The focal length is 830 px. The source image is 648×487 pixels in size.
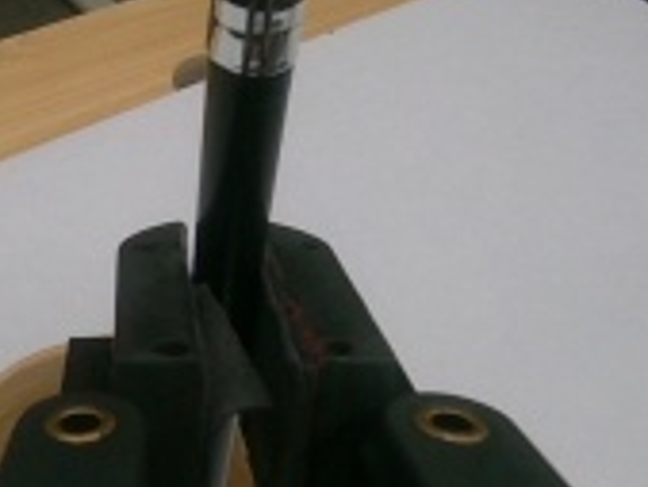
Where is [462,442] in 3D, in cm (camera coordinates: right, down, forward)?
(1.1, 1.7, 7.4)

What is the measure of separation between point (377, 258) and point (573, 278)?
0.257 ft

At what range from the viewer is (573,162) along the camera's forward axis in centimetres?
40.5

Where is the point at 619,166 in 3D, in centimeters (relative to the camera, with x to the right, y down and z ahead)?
(12.8, -3.4, 41.2)

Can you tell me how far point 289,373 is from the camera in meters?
0.084

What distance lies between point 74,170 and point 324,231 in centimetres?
10.2

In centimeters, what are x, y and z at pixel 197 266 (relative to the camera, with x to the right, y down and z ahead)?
(-1.5, 0.3, 9.9)

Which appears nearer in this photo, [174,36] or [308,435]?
[308,435]

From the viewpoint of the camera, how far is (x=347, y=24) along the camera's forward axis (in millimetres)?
442

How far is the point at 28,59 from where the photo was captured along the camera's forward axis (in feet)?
1.291

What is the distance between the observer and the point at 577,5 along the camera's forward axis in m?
0.508

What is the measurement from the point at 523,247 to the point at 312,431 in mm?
288

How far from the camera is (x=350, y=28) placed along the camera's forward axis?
17.34 inches

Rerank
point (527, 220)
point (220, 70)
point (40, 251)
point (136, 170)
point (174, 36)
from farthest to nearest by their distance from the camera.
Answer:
point (174, 36), point (527, 220), point (136, 170), point (40, 251), point (220, 70)

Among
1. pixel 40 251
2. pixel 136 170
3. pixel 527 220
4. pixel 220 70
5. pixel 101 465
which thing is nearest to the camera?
pixel 101 465

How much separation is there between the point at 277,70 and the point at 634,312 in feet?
0.957

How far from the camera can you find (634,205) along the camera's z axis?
0.395m

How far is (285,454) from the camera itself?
82mm

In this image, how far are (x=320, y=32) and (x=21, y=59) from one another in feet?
0.548

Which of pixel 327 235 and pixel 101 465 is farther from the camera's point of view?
pixel 327 235

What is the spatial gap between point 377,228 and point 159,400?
0.271 metres

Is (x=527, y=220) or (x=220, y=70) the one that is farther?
(x=527, y=220)

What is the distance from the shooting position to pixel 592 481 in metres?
0.289
